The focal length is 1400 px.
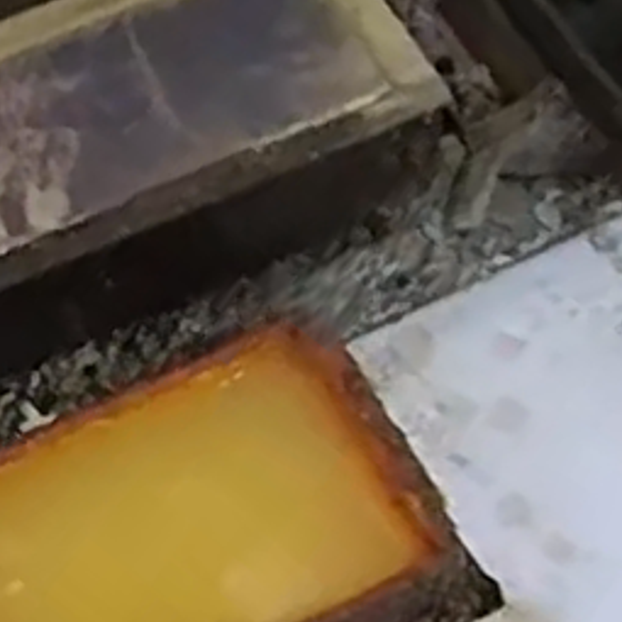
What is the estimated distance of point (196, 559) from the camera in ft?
1.816

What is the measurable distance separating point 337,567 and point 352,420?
0.064 m

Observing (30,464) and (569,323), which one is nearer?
(30,464)

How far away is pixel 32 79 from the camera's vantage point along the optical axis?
25.80 inches

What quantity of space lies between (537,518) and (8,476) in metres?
0.233

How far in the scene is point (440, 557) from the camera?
0.551 meters

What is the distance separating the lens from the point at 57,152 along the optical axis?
0.634 meters

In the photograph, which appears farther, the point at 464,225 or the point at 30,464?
the point at 464,225

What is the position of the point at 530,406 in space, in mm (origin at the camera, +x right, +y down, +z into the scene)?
(102, 45, 658)

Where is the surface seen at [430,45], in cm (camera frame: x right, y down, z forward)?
(5.8, -13.0, 69.6)

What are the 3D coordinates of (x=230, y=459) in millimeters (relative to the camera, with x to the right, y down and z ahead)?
(-33, 61, 574)

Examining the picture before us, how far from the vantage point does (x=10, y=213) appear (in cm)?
61.2

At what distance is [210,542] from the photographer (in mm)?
556

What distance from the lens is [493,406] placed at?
2.154 ft

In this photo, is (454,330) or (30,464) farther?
(454,330)

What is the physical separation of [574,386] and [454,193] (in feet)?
0.386

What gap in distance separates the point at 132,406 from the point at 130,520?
0.051 meters

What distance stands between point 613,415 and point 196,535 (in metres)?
0.215

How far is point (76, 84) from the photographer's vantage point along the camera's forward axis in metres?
0.656

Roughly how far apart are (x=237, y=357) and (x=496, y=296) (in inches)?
6.09

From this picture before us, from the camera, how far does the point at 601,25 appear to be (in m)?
0.832
